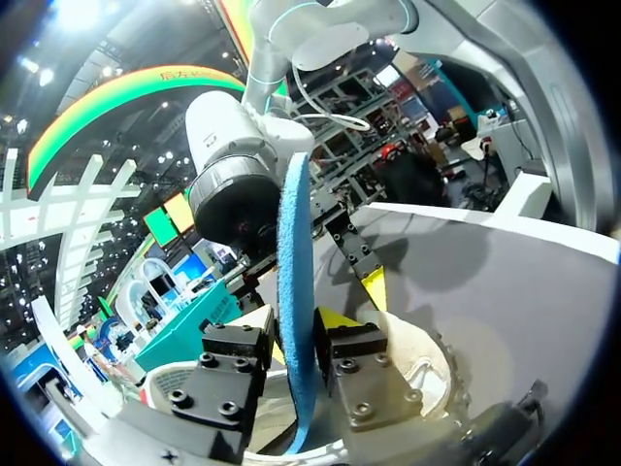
Depth of the surface at <303, 333> from the viewer in centimetres? Format: JSON
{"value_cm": 8}

distance from camera to the surface at <351, 63> in centimetres? Format: JSON
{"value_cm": 477}

Where along the depth axis is the surface at <343, 137>, counting from the camera in centimetres? Format: JSON
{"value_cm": 219}

Could you estimate how far the surface at <220, 123> is from the camera in centimetres? Format: JSON
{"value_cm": 20}

Would you say the surface at <180, 98> lies more than 800 cm from where the camera is? Format: JSON
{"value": false}

Tell me how far it is between the surface at <343, 137> and the surface at <180, 98>. Answer in centimetres. Format: JSON
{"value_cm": 457}

